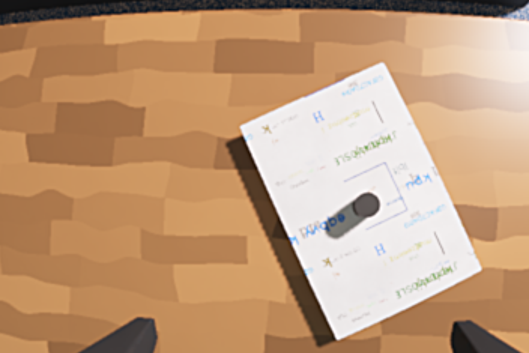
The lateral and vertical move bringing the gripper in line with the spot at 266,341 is 3.8 cm left and 23.5 cm down.
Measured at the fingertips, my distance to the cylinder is 30.4 cm.
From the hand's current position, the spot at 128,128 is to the left.
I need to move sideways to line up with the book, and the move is 1.6 cm right.
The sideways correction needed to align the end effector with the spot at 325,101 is 1.8 cm right.
